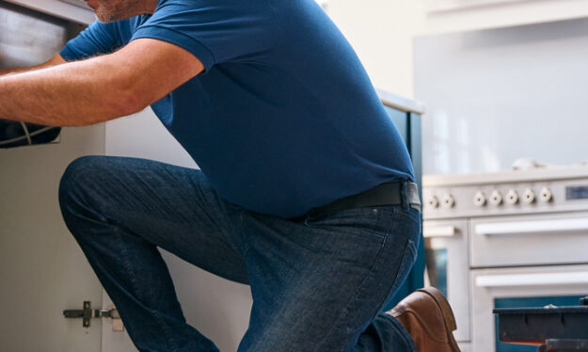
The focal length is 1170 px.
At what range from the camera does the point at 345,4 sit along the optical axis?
5513mm

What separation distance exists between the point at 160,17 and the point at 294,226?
52 cm

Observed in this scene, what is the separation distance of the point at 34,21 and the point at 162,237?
1.63ft

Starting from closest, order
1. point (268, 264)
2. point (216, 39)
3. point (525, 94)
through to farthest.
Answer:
point (216, 39), point (268, 264), point (525, 94)

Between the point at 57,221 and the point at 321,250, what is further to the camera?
the point at 57,221

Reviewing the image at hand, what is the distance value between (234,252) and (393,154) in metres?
0.42

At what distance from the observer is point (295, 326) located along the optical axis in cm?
192

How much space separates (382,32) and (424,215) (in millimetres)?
1260

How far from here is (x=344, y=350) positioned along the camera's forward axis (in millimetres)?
1970

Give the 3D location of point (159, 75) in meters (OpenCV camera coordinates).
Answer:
(-0.19, -0.14, 1.65)

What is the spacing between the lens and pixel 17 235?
2.42m

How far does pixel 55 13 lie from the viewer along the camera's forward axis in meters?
2.28

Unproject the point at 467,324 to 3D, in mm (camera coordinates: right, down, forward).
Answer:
(631, 540, 4287)

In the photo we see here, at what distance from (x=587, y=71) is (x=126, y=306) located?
3.15 m

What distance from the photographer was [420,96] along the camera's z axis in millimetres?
5230

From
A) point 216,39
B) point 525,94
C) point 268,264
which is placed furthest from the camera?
point 525,94

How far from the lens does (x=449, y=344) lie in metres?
2.24

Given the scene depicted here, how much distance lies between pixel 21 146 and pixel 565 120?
3.00 meters

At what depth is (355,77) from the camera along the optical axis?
1.98 metres

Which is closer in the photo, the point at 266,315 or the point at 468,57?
the point at 266,315

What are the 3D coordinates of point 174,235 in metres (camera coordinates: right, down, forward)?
(-0.23, 0.11, 2.24)

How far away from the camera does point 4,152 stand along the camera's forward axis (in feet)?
8.09

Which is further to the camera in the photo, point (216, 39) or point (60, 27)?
point (60, 27)
